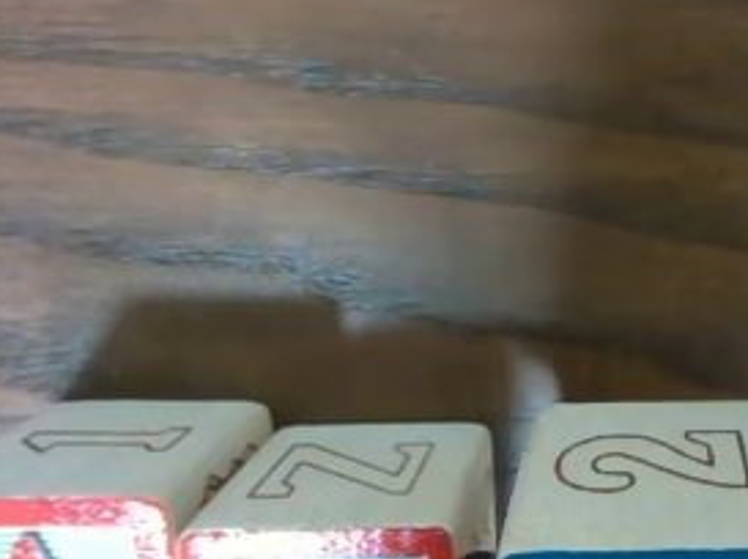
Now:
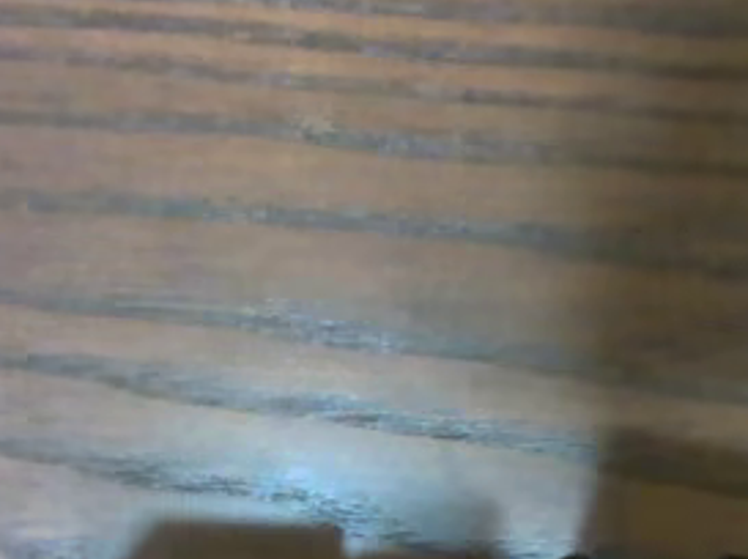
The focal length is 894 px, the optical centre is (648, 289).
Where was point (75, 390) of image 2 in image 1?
[20, 151]
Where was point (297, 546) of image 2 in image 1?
[290, 322]
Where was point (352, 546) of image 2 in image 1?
[351, 320]
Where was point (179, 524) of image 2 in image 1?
[156, 301]
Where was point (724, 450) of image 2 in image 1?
out of view
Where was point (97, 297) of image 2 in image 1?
[33, 39]
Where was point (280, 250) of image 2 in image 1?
out of view
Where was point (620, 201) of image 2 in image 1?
out of view
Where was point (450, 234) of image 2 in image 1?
out of view
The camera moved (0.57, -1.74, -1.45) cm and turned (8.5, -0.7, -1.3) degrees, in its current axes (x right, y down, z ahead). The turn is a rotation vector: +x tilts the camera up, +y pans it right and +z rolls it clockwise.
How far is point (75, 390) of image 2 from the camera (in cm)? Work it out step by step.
In image 1: (20, 151)
Lens distortion: too large to triangulate
Depth by eye: about 13.0 cm
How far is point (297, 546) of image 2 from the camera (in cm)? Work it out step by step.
In image 1: (290, 322)
Lens distortion: small
Without the rotation = (290, 322) rotated by (-8.5, 0.7, 1.3) degrees = (295, 448)
Shift in y = 448 - 546 = -98 px
Pixels from centre = 448 - 289 = 159 px
Depth = (focal length * move down - pixels from centre * move ahead) / shift = (894 * (-1.74) - 159 * (-1.45)) / (-98) = (-1555.56 - (-230.55)) / (-98) = -1325.01 / (-98) = 13.5 cm
